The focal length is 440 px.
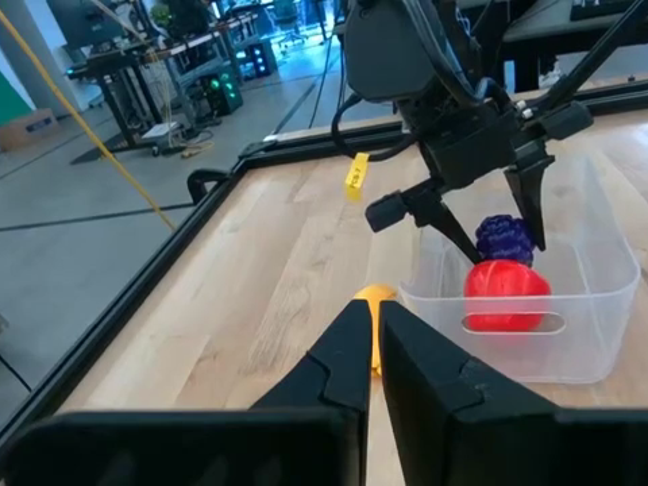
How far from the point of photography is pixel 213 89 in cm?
496.2

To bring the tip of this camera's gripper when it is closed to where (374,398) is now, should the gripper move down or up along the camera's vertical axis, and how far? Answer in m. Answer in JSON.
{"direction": "down", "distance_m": 0.090}

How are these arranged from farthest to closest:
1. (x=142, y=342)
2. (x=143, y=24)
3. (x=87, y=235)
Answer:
(x=143, y=24) → (x=87, y=235) → (x=142, y=342)

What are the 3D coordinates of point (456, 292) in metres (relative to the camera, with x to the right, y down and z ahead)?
(0.118, 0.044, 0.383)

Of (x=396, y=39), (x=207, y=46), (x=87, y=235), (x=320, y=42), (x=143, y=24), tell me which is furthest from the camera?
(x=320, y=42)

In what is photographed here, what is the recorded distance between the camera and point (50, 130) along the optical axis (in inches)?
238.84

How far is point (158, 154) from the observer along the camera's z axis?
438.7 centimetres

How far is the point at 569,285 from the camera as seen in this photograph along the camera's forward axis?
355mm

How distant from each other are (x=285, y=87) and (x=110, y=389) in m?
5.403

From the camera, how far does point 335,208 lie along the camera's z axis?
578 mm

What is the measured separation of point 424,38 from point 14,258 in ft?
11.524

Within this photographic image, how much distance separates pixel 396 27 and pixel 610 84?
0.607m

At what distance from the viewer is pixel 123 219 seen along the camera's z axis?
313.6cm

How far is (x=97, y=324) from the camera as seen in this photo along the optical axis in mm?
449

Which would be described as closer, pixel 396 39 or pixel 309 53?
pixel 396 39

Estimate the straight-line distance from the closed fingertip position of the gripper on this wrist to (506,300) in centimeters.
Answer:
16.8

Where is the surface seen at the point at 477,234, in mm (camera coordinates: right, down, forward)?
(132, -7, 373)

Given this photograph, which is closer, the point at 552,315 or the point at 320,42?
the point at 552,315

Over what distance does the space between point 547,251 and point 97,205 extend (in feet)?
12.143

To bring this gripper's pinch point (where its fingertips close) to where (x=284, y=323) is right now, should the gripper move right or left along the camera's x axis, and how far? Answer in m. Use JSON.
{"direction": "left", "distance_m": 0.050}

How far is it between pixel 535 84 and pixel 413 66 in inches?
35.03

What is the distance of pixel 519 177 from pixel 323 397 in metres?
0.314

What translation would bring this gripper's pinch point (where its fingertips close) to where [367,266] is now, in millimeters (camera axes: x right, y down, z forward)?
(32, 4, 341)

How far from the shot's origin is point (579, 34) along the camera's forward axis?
875 mm

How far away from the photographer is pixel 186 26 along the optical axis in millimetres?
4683

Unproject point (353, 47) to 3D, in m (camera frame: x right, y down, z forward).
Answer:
(0.018, -0.117, 0.261)

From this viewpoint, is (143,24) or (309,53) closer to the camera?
(143,24)
